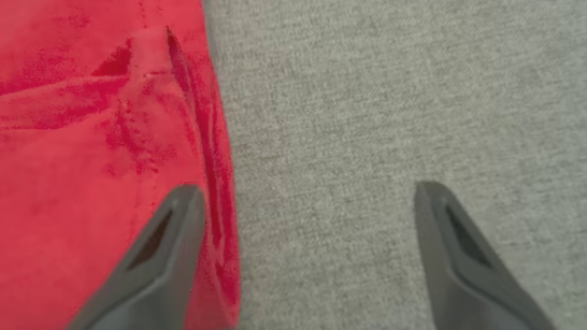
- range delta the surface at (246,113) minus the surface at (115,291): 0.058 meters
- the surface at (276,257) / the surface at (111,134) distance: 0.048 meters
- the surface at (347,46) camera depth: 0.147 meters
